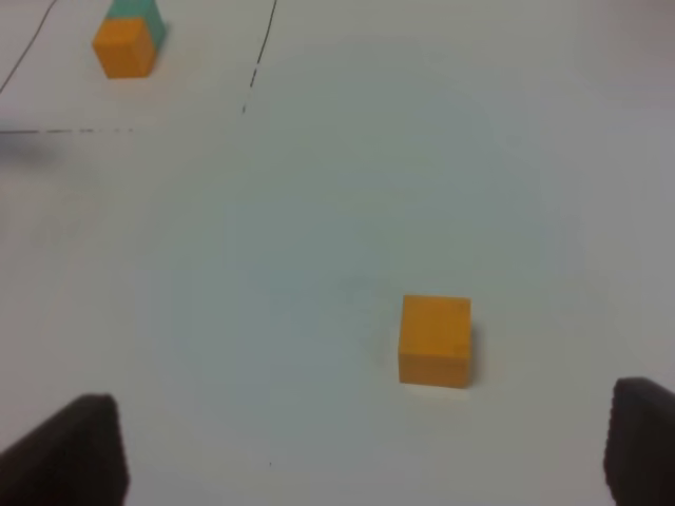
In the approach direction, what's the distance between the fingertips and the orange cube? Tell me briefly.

The orange cube is 21.9cm ahead.

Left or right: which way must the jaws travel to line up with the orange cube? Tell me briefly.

Right, as far as I can tell.

